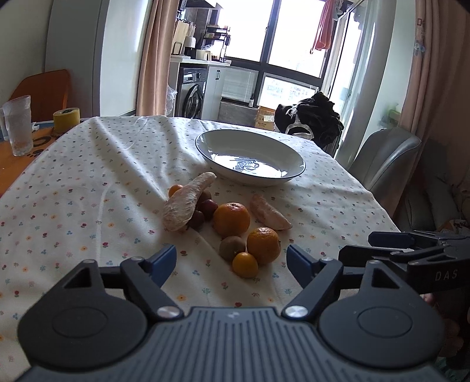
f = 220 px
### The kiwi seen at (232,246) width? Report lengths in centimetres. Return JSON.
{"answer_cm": 2.8}

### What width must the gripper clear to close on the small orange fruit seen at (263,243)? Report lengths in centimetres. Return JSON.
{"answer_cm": 3.4}

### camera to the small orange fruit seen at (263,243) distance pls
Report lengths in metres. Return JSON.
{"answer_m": 0.217}

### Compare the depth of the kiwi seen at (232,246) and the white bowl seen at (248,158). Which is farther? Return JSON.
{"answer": "white bowl"}

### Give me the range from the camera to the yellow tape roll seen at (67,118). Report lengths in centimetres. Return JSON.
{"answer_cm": 41.5}

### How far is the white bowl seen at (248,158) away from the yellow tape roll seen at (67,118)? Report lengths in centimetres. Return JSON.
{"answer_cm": 47.2}

